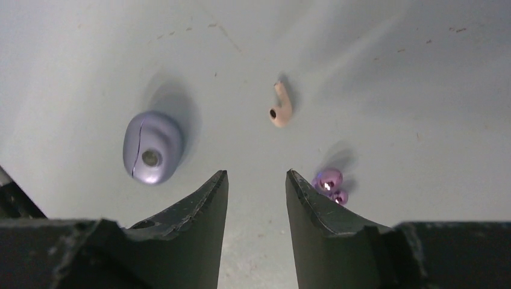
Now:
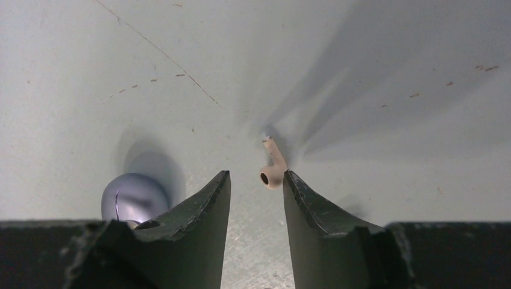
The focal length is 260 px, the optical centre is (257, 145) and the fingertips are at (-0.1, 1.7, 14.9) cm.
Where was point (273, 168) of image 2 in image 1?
[281, 109]
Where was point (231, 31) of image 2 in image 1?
out of view
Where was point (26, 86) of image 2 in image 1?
[75, 30]
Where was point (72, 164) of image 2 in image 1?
[102, 102]
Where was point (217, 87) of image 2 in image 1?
[242, 36]
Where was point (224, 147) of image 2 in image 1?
[241, 90]
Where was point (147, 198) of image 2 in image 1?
[167, 135]
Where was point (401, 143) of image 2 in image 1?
[388, 93]
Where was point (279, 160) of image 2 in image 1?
[286, 102]
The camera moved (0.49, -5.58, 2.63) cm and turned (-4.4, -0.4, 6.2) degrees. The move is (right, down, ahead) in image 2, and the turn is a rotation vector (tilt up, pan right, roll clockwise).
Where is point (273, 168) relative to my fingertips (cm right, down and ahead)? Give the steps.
In image 1: (281, 109)
Lens distortion: small
With the camera's turn undone = (281, 109) rotated by (4.4, 0.4, -6.2) degrees = (278, 86)
Parallax in y = 86 − 168 = -82 px
Pixels from centre = 86 − 145 = -59 px
Depth = (focal length × move down − pixels from centre × move ahead) / parallax = (260 × (-5.58) − (-59) × 2.63) / (-82) = (-1450.8 − (-155.17)) / (-82) = -1295.63 / (-82) = 15.8 cm
Right of the camera = (x − centre x) × depth / focal length = (273 − 257) × 15.8 / 260 = 1.0 cm
Down from the camera = (y − centre y) × depth / focal length = (168 − 145) × 15.8 / 260 = 1.4 cm
Offset = (right, down, depth) − fingertips = (1.0, 1.4, 15.8) − (-0.1, 1.7, 14.9) = (1.1, -0.3, 0.9) cm
Would the fingertips close on that exact spot? maybe
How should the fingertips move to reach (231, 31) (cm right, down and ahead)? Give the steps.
In image 1: out of view, so can't triangulate
Estimated depth ≈ 13.8 cm
Right of the camera = (x − centre x) × depth / focal length = (231 − 257) × 13.8 / 260 = -1.4 cm
Down from the camera = (y − centre y) × depth / focal length = (31 − 145) × 13.8 / 260 = -6.1 cm
Offset = (right, down, depth) − fingertips = (-1.4, -6.1, 13.8) − (-0.1, 1.7, 14.9) = (-1.3, -7.8, -1.1) cm
Would the fingertips close on that exact spot? no
